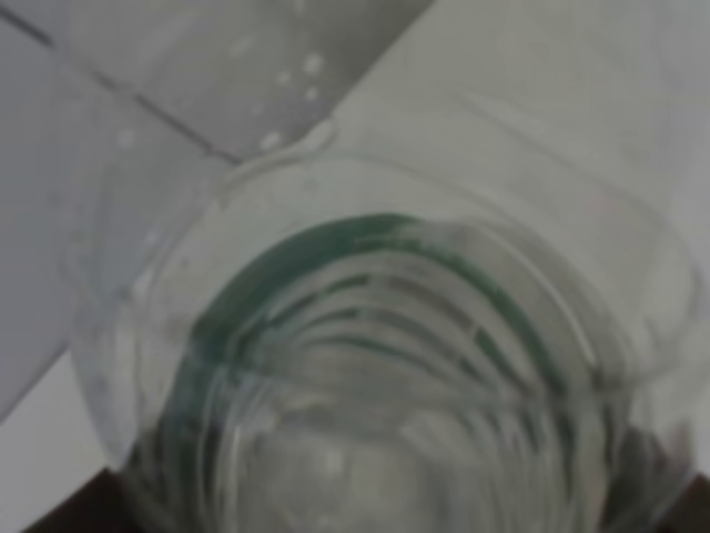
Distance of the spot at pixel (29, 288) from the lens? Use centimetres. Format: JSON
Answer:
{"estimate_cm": 37.8}
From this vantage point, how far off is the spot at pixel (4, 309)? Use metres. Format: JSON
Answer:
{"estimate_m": 0.385}
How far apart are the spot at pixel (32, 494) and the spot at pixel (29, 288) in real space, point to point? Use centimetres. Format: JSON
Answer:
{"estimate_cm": 12.4}
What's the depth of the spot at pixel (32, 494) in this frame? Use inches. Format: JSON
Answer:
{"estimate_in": 15.7}
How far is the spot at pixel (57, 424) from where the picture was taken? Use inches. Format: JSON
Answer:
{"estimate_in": 15.9}
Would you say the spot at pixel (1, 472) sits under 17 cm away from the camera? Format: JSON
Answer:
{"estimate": false}
